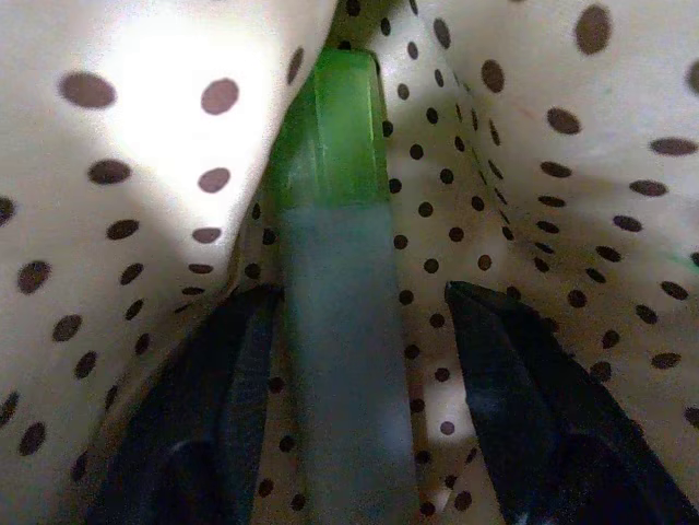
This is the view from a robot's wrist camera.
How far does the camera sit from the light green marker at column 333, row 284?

0.09m

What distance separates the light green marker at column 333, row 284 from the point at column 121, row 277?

0.04m

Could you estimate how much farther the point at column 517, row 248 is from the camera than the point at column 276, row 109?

0.04m

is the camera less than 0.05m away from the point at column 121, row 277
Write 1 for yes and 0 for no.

0

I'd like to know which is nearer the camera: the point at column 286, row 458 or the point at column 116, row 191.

the point at column 116, row 191

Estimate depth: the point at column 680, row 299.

0.08m

